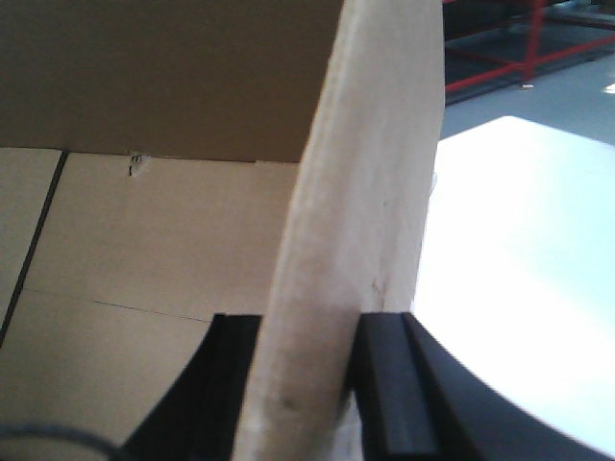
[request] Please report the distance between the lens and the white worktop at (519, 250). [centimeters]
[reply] It's 67.6 cm away.
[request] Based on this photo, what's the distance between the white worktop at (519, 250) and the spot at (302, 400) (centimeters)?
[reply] Best guess: 66.8 cm.
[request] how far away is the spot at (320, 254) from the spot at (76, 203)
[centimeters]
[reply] Close to 38.2 cm.
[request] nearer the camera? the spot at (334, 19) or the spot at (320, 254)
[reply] The spot at (320, 254) is closer.
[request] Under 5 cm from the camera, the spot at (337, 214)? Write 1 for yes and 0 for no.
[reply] 0
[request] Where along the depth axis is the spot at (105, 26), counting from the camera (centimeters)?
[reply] It's about 23.8 cm away.
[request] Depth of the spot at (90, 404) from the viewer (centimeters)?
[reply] Estimated at 34.5 cm.
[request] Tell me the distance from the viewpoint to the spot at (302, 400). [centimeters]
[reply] 7.7 cm, roughly.
